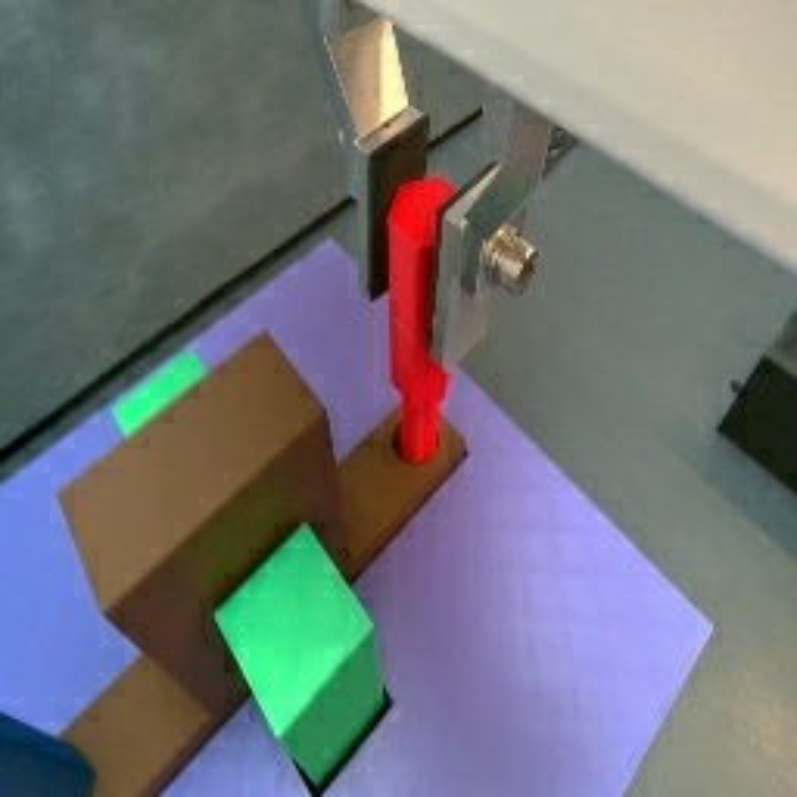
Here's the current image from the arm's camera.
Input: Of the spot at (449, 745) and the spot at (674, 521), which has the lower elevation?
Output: the spot at (674, 521)
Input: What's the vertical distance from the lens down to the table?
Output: 232 mm
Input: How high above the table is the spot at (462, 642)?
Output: 54 mm
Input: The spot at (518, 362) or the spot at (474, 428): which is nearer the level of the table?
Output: the spot at (518, 362)
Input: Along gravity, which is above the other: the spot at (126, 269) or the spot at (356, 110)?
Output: the spot at (356, 110)
